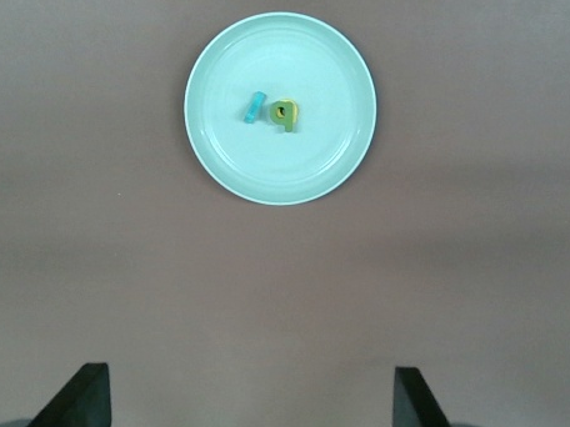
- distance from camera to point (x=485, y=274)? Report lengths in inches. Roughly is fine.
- Seen from the camera, point (x=485, y=274) lies at a depth of 23 inches.
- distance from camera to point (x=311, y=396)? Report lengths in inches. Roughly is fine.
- Seen from the camera, point (x=311, y=396) lies at a depth of 25 inches.
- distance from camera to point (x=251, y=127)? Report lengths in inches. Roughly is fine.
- Seen from the camera, point (x=251, y=127) lies at a depth of 21 inches.
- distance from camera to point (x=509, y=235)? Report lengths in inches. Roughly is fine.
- Seen from the camera, point (x=509, y=235) lies at a depth of 22 inches.
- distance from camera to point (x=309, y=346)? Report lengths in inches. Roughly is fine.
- Seen from the camera, point (x=309, y=346) lies at a depth of 24 inches.
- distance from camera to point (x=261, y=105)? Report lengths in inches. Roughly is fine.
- Seen from the camera, point (x=261, y=105) lies at a depth of 20 inches.
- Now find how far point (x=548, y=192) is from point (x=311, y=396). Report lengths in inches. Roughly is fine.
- Point (x=311, y=396) and point (x=548, y=192) are 15 inches apart.
